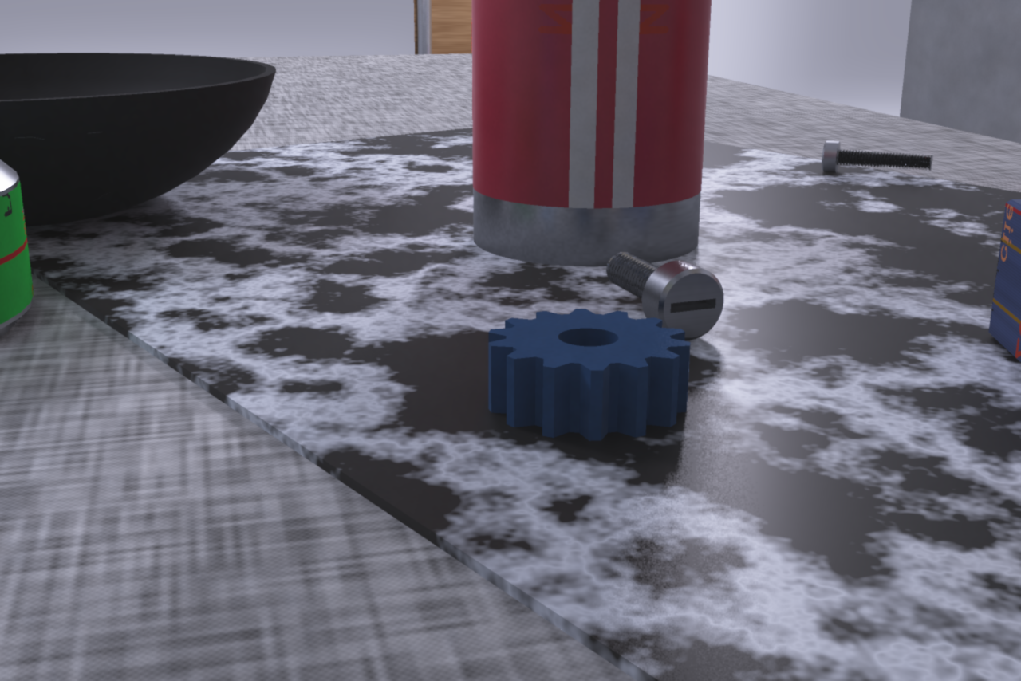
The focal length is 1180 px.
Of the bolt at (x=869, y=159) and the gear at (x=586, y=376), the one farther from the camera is the bolt.
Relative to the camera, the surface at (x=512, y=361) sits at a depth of 19.4 centimeters.
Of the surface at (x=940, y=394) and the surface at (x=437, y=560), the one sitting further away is the surface at (x=940, y=394).
